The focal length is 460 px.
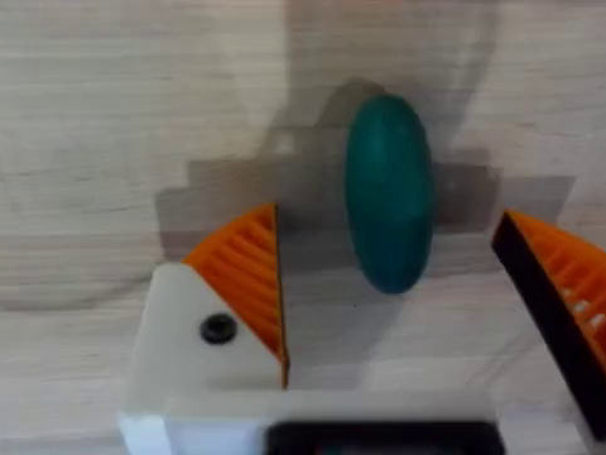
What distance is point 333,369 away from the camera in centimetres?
24.7

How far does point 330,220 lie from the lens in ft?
0.672

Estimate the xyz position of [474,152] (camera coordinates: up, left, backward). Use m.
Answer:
(0.032, -0.073, -0.201)

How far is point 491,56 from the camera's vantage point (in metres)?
0.184

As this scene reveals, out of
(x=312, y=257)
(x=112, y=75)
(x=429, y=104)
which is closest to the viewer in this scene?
(x=112, y=75)

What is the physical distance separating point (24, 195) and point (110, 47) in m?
0.069

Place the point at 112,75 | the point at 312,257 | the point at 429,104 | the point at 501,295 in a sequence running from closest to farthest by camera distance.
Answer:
the point at 112,75, the point at 429,104, the point at 312,257, the point at 501,295

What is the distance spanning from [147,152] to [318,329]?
11.9cm

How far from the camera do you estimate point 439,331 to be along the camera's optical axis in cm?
24.5

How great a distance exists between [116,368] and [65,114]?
126 mm

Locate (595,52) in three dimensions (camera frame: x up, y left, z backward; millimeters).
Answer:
(69, -115, -190)

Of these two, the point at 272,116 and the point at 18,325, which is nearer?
the point at 272,116

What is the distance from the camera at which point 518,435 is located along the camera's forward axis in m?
0.297

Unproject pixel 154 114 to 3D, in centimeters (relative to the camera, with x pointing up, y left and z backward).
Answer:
(4.3, 5.7, -17.3)

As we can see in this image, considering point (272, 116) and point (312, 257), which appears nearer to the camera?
point (272, 116)

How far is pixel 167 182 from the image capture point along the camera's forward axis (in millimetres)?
185

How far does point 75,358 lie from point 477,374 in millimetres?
215

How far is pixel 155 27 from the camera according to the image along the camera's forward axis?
16.1 cm

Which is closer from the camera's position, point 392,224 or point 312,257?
point 392,224

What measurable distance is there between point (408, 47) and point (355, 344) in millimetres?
144

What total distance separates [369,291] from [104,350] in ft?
0.434

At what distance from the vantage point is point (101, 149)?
6.89 inches

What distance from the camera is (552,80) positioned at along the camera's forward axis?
19.2 centimetres
